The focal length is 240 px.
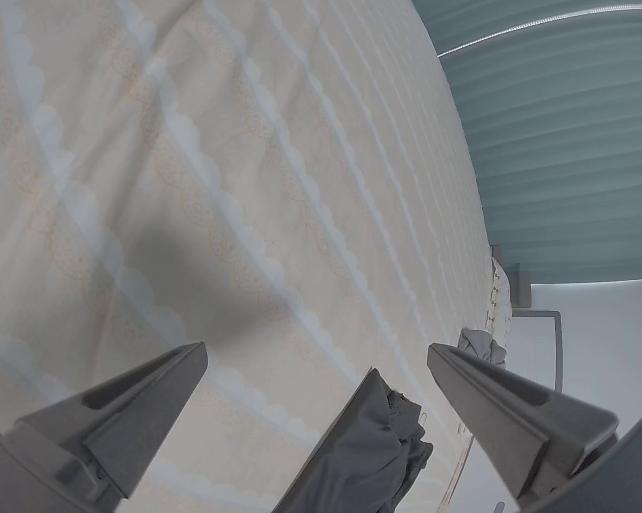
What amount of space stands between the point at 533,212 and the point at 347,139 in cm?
167.5

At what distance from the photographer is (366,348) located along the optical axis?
0.877 ft

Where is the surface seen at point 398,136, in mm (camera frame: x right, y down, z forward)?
(125, -190, 347)

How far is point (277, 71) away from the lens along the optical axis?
0.568ft

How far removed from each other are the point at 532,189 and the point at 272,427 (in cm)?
174.7

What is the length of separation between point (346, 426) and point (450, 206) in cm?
54.4

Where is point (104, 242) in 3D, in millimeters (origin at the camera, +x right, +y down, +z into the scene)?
(-109, -5, 96)

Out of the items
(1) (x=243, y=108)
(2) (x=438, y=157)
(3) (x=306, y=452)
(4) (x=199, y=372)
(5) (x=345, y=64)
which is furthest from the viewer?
(2) (x=438, y=157)

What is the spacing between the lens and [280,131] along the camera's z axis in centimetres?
17.9

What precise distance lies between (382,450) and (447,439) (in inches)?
23.43

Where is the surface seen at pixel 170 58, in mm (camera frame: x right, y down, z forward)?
(-97, -126, 108)

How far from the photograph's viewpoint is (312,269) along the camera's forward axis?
207 mm

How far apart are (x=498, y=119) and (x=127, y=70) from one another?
160.3 centimetres

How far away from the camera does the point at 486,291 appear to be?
1045mm

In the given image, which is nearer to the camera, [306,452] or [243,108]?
[243,108]

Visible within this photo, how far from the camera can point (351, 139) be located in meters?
0.252

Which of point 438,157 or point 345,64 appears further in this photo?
point 438,157

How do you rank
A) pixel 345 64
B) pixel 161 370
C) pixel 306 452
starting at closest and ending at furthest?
pixel 161 370 → pixel 306 452 → pixel 345 64

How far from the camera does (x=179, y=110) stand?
0.392 feet

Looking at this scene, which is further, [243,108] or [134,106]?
[243,108]

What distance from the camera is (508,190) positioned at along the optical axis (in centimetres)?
125.8

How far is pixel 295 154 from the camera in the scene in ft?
0.630

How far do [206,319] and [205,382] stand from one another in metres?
0.041
